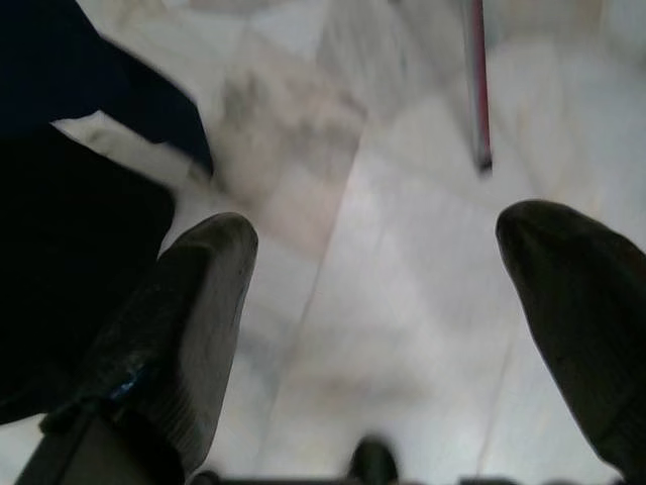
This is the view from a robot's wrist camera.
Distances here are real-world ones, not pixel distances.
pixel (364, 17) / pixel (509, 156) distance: 38.7 cm
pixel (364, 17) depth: 79.0 cm
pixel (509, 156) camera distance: 67.8 cm
